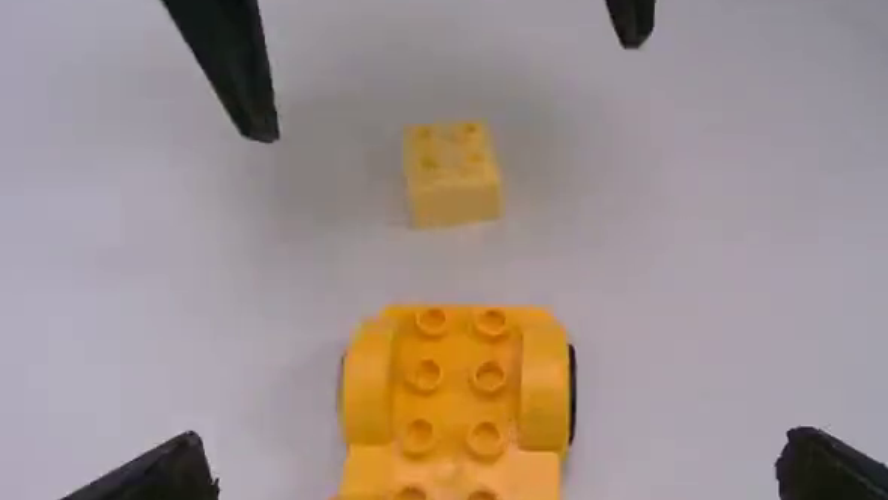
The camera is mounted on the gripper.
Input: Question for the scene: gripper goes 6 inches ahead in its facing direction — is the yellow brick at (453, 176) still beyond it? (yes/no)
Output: No.
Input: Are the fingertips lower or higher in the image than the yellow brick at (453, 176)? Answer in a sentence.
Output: In the image, the fingertips appear lower than the yellow brick at (453, 176).
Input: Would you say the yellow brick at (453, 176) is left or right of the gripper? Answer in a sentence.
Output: Relative to my fingers, the yellow brick at (453, 176) is on my left.
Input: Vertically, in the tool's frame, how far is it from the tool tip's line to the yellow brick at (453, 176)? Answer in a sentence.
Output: The TCP, moving up or down in the tool frame to center on the yellow brick at (453, 176), needs to go 0.2 inches up.
